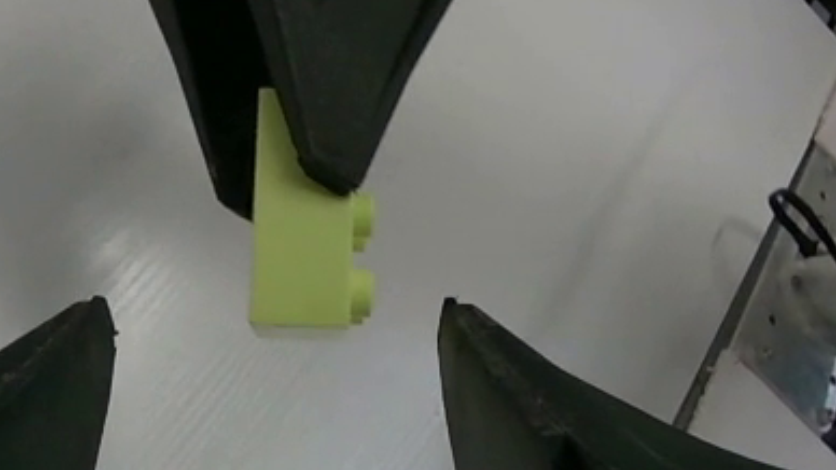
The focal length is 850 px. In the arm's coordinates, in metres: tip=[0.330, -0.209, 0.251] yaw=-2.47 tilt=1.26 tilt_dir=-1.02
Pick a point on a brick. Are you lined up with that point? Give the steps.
Brick: pixel (307, 229)
Going straight down, the gripper lands at: (256, 334)
Offset right in the image ≈ 0.008 m
Offset up in the image ≈ 0.020 m
Image right, in the arm's axes = (cos(yaw), sin(yaw)) = (cos(-2.47), sin(-2.47)) = (-0.783, -0.622)
Image up, in the arm's axes = (-sin(yaw), cos(yaw)) = (0.622, -0.783)
Move = offset right × image right + offset up × image up = 0.008 × (-0.783, -0.622) + 0.020 × (0.622, -0.783) = (0.006, -0.021) m
Goal = tip + move = (0.330, -0.209) + (0.006, -0.021) = (0.336, -0.230) m
Length of the move = √(0.006² + (-0.021)²) = 0.022 m
Lined up (within 0.02 m)? 0.022 ≥ 0.02, so no
